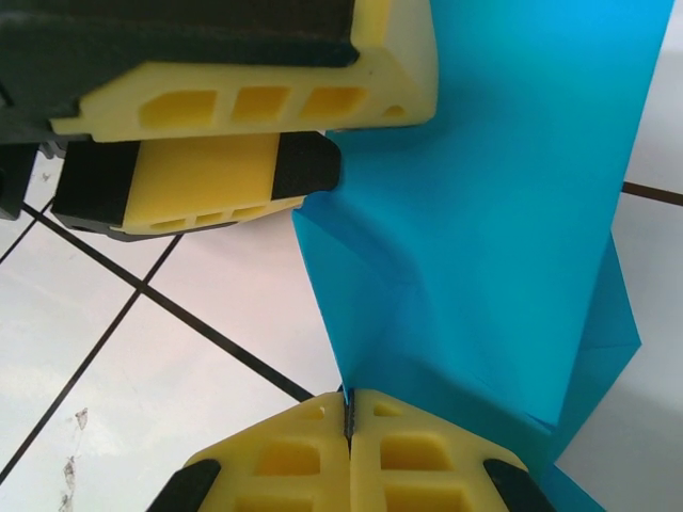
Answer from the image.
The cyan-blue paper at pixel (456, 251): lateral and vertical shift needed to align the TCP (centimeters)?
right 2.8 centimeters / up 2.6 centimeters
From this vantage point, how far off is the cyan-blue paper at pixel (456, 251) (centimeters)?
10.9 centimeters
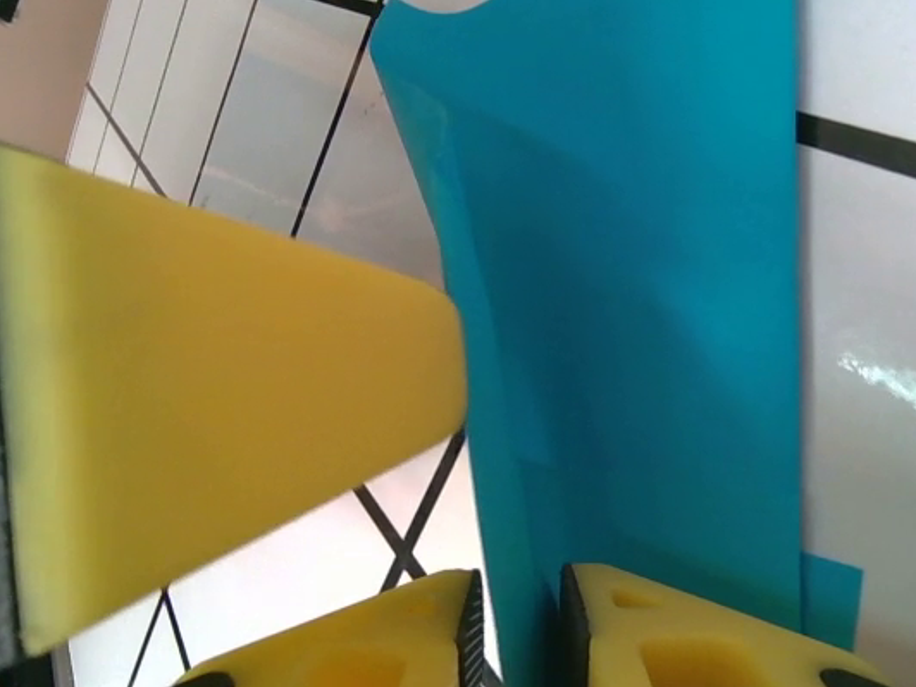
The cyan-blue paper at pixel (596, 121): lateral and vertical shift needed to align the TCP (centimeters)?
right 1.2 centimeters / up 5.6 centimeters
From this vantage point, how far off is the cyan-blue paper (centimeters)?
11.2 centimeters
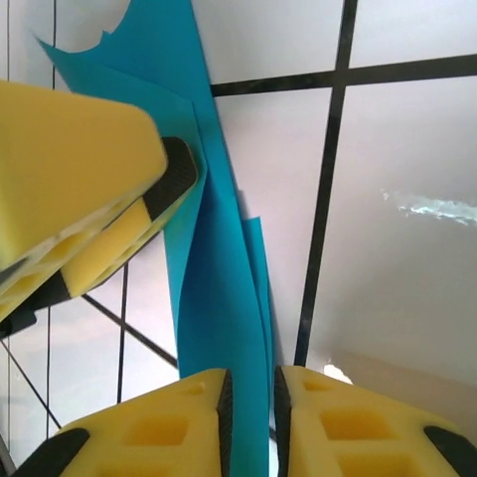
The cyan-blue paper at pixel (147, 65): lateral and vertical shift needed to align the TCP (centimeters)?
left 4.1 centimeters / up 6.6 centimeters
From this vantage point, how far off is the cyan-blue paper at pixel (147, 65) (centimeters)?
15.3 centimeters
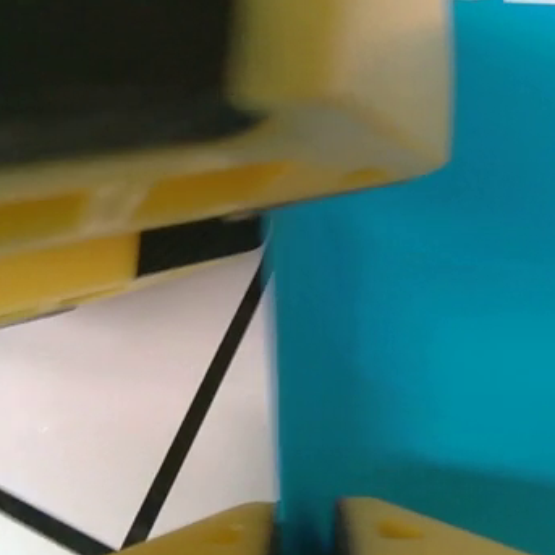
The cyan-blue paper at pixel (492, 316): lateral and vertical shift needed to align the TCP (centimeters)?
right 3.4 centimeters / up 1.7 centimeters
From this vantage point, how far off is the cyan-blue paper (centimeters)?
11.7 centimeters
